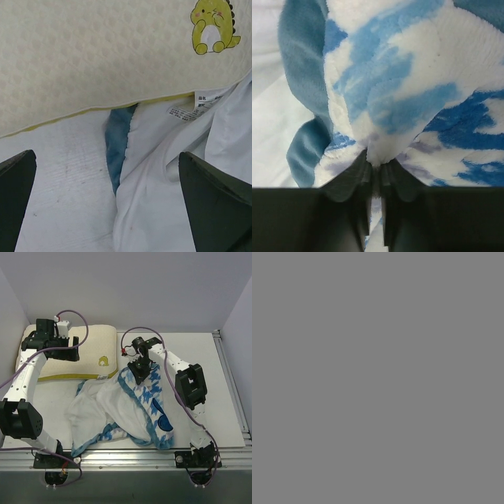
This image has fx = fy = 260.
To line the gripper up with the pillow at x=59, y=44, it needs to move 5.4 centimeters left.
